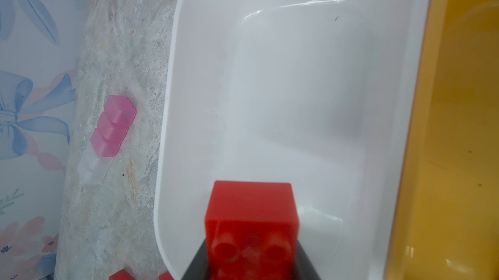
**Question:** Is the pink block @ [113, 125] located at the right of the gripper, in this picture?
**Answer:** Nope

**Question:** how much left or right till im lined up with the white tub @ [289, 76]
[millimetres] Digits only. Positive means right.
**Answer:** 37

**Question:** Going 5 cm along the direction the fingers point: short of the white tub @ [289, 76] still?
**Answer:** Yep

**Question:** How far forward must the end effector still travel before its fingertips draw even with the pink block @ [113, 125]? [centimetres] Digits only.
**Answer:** 19.9

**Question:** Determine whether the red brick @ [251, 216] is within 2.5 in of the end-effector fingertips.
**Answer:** Yep

